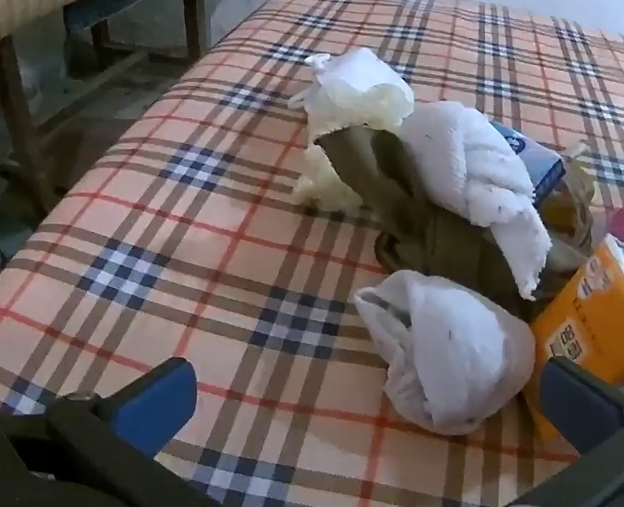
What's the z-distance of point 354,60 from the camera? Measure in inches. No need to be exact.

It's about 14 in away.

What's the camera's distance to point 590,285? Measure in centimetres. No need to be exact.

Its depth is about 19 cm.

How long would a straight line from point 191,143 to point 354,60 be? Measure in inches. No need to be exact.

Around 5 in.

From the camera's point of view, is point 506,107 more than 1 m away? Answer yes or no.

no

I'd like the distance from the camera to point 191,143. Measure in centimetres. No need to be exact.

Depth: 36 cm.

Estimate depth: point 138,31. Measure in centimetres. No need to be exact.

Roughly 129 cm from the viewpoint.

